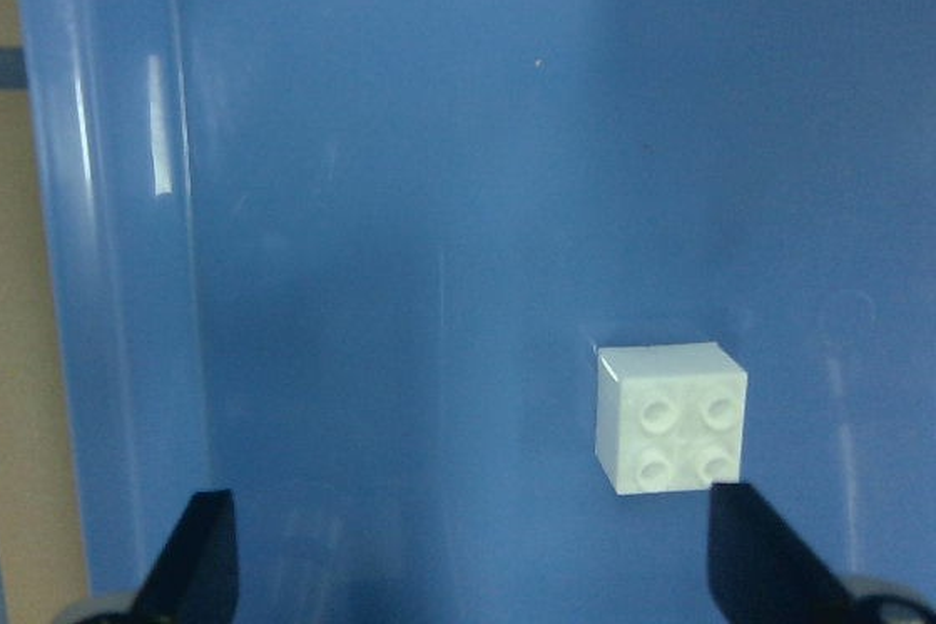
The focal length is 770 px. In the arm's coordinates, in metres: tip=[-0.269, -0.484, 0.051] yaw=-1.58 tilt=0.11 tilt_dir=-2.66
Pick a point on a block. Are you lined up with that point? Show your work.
Block: pixel (671, 398)
Going straight down, the gripper lands at: (442, 397)
Gap right in the picture ≈ 0.054 m
Gap up in the picture ≈ 0.006 m
Picture right, in the arm's axes = (cos(yaw), sin(yaw)) = (cos(-1.58), sin(-1.58)) = (-0.009, -1.000)
Picture up, in the arm's axes = (-sin(yaw), cos(yaw)) = (1.000, -0.009)
Move = gap right × picture right + gap up × picture up = 0.054 × (-0.009, -1.000) + 0.006 × (1.000, -0.009) = (0.006, -0.054) m
Target = tip + move = (-0.269, -0.484) + (0.006, -0.054) = (-0.263, -0.538) m
Distance to move = √(0.006² + (-0.054)²) = 0.054 m
Lined up (within 0.02 m)? 0.054 ≥ 0.02, so no
